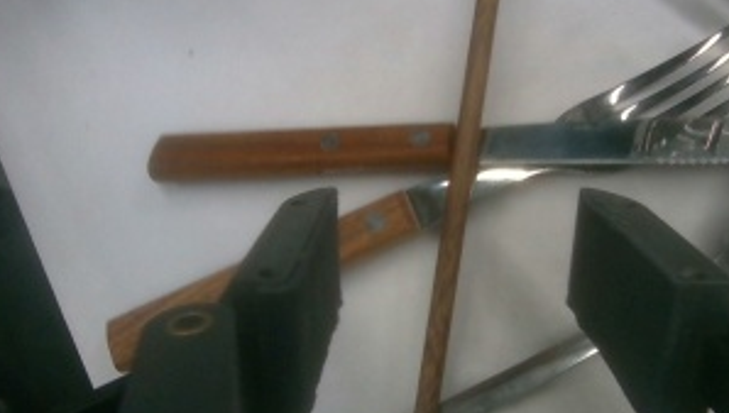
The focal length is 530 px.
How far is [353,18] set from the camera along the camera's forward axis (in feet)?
0.60

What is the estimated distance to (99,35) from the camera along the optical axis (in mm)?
212

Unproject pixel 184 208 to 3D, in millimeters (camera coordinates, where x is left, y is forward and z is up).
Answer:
(59, 180, -1)

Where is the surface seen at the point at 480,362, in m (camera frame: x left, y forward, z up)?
(-0.031, 0.142, -0.042)

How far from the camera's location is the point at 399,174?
0.532 feet

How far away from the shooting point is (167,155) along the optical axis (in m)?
0.17

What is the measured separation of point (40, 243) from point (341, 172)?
0.359 ft

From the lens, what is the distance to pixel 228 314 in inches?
2.73

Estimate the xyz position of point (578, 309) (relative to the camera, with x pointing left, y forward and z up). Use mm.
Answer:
(-40, 96, -19)

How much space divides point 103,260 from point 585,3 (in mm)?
177

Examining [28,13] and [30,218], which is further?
[28,13]

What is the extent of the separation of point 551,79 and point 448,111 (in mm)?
33

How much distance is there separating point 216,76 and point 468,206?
0.10 m

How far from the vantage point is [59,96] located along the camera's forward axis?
0.684 ft

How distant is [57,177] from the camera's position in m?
0.20

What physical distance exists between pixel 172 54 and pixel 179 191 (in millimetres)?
54

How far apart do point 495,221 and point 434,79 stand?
50 millimetres

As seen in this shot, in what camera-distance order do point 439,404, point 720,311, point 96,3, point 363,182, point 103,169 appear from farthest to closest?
point 96,3 > point 103,169 > point 363,182 > point 439,404 > point 720,311

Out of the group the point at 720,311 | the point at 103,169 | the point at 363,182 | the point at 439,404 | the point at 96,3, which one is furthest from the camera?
the point at 96,3

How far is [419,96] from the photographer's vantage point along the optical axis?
0.17m

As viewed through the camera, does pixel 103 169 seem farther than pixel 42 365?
No

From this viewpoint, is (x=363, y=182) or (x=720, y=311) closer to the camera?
(x=720, y=311)

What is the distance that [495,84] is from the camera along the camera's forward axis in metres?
0.16
